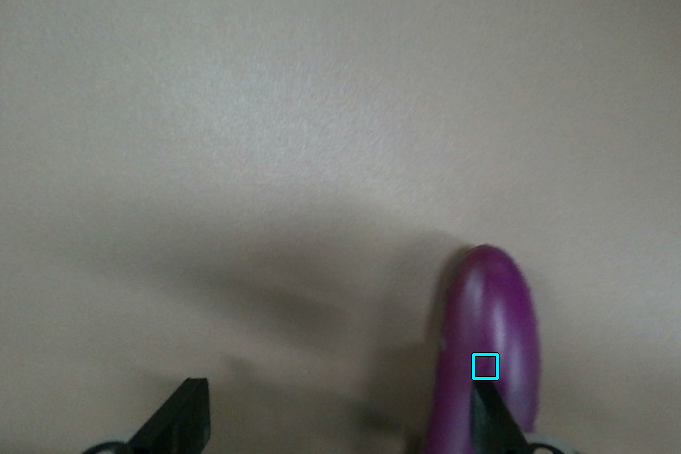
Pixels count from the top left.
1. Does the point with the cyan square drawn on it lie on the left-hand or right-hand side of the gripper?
right
